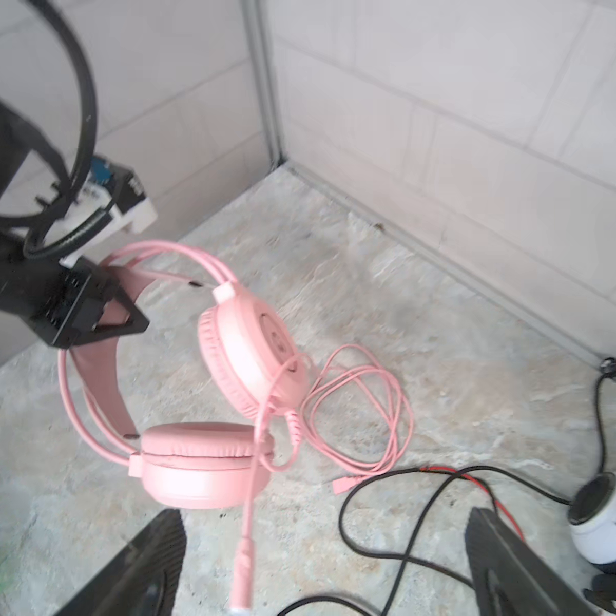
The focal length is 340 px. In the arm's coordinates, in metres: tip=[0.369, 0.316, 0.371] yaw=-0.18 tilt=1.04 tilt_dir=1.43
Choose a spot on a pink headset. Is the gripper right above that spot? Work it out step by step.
Pink headset: pixel (215, 458)
Going straight down, the gripper lands at: (336, 560)
Offset right in the picture ≈ -0.080 m
Offset up in the picture ≈ 0.054 m
Picture right, in the arm's axes = (cos(yaw), sin(yaw)) = (cos(-0.18), sin(-0.18)) = (0.984, -0.179)
Picture up, in the arm's axes = (-sin(yaw), cos(yaw)) = (0.179, 0.984)
Move = offset right × picture right + offset up × picture up = -0.080 × (0.984, -0.179) + 0.054 × (0.179, 0.984) = (-0.069, 0.067) m
Target = tip + move = (0.369, 0.316) + (-0.069, 0.067) = (0.300, 0.383) m
Distance to move = √((-0.069)² + 0.067²) = 0.096 m
Lined up (within 0.02 m)? 0.096 ≥ 0.02, so no
